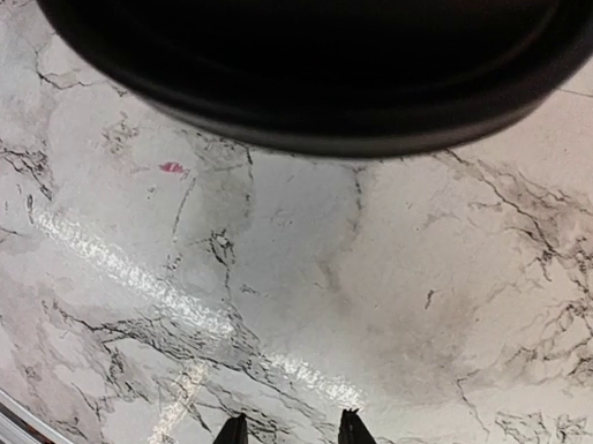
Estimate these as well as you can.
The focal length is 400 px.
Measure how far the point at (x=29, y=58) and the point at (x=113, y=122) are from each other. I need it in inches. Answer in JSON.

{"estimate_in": 2.3}

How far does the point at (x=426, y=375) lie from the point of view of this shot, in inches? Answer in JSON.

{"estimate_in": 6.0}

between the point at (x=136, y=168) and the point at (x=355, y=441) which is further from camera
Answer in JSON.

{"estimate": "point at (x=136, y=168)"}

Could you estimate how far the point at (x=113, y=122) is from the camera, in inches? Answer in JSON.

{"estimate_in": 5.7}

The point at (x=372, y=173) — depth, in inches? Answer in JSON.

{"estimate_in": 5.8}

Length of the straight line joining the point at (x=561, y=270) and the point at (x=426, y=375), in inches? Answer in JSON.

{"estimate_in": 3.0}

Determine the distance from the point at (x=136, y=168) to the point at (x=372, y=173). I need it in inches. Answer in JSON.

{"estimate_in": 3.6}

